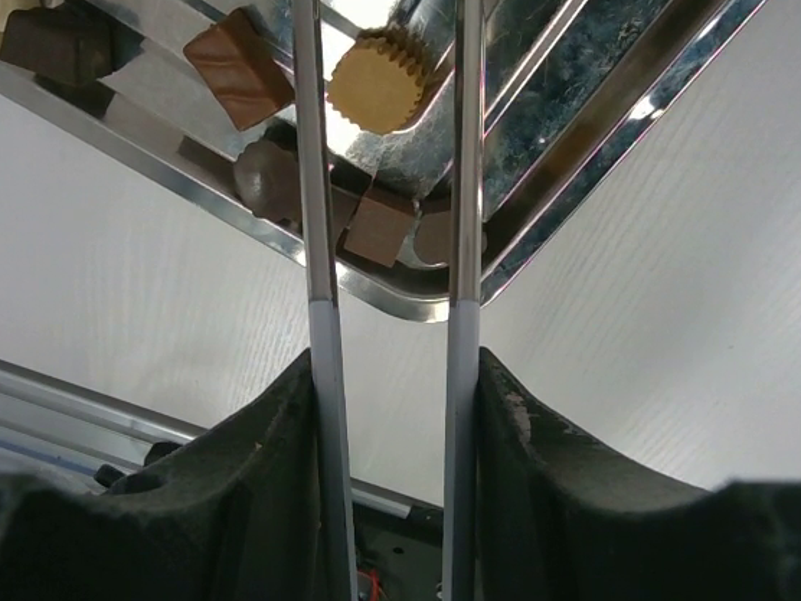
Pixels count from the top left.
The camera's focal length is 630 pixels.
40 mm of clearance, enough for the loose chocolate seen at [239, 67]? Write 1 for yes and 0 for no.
1
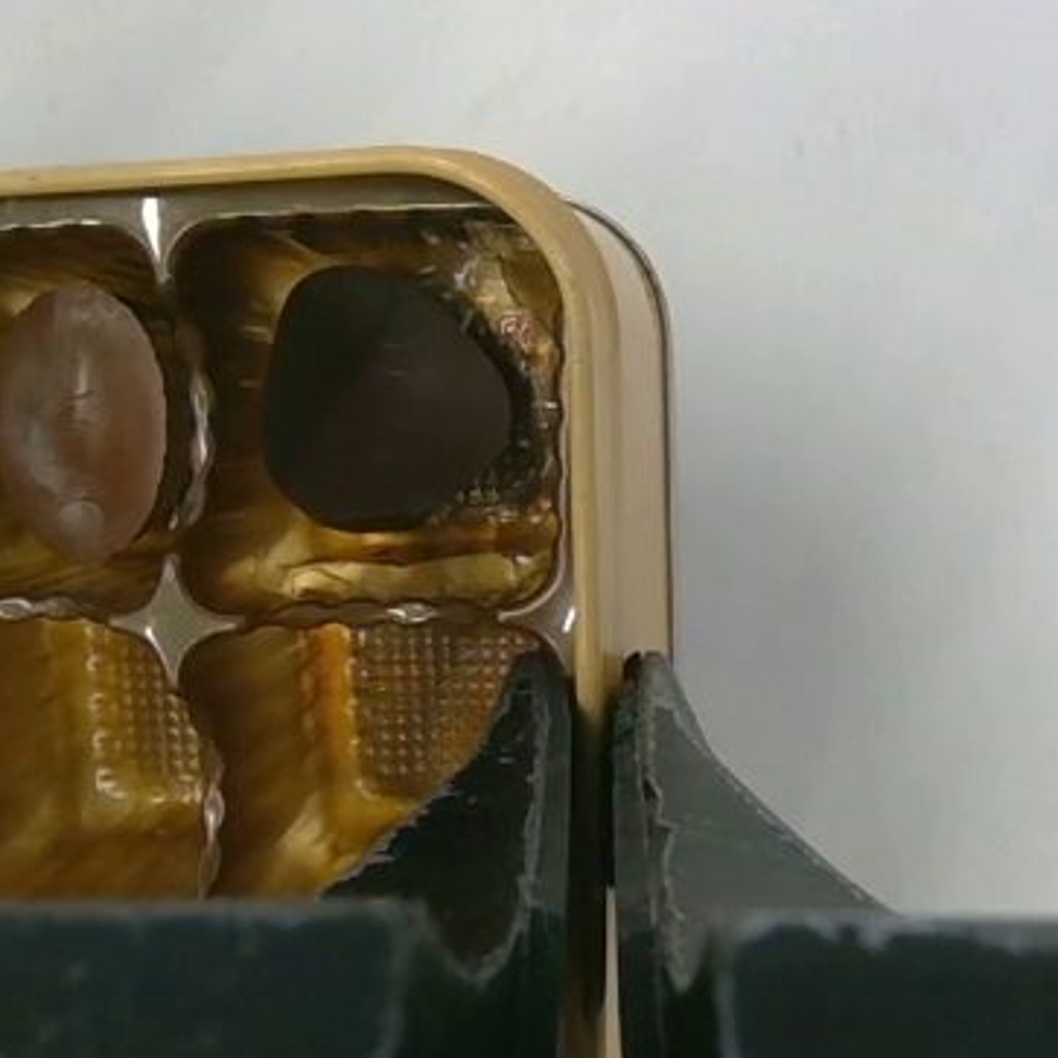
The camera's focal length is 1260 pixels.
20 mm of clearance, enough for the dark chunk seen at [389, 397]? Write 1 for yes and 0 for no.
0
